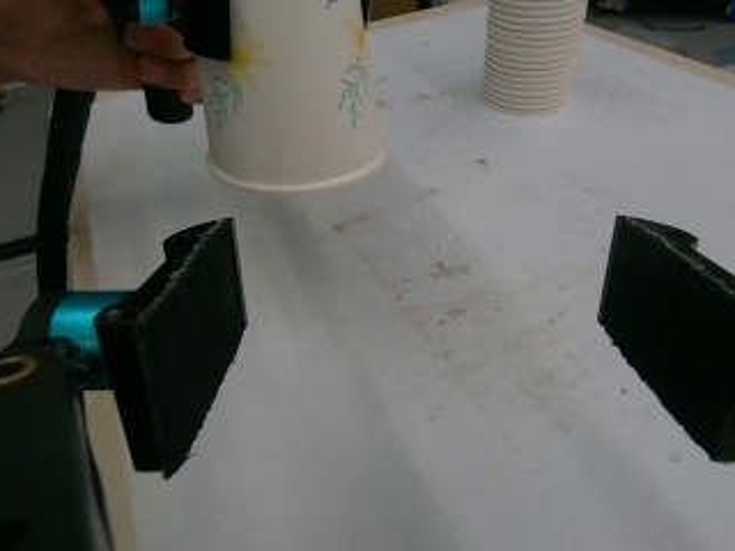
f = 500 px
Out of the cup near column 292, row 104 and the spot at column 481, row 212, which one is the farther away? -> spot at column 481, row 212
